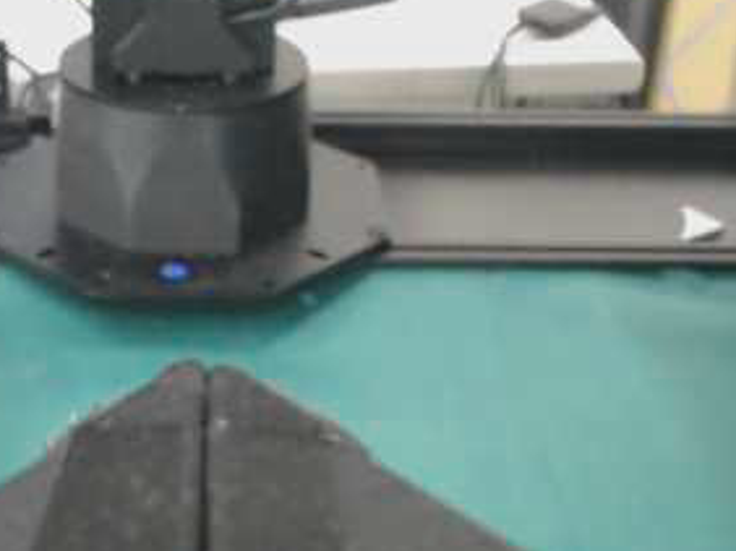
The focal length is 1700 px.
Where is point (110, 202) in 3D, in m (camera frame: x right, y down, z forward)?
(-0.114, -0.033, 0.750)

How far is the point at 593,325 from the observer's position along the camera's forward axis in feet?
2.59

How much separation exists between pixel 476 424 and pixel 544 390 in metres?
0.04

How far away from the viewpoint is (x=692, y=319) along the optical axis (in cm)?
79.9

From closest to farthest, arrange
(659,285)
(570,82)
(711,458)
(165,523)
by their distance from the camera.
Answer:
(165,523) < (711,458) < (659,285) < (570,82)

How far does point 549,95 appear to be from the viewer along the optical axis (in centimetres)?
116.4

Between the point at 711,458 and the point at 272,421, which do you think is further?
the point at 711,458

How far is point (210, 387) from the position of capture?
0.14m

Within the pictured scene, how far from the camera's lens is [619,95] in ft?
3.90

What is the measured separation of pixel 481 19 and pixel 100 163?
525 mm

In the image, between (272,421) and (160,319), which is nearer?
(272,421)

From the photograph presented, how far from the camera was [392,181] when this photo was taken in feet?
2.99

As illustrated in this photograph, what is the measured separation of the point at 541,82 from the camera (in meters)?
1.16

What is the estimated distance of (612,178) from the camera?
0.94 m

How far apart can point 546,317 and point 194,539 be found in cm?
67.8

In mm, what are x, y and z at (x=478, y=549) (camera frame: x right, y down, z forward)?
(7, 17, 107)

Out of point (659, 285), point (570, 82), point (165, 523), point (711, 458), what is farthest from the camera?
point (570, 82)

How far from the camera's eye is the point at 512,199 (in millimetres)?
902

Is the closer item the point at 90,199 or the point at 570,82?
the point at 90,199

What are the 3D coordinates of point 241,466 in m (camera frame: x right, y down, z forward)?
(-0.009, 0.014, 0.124)

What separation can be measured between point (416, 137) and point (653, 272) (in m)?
0.17

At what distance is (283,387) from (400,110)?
0.28 meters

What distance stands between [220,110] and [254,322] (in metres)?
0.10
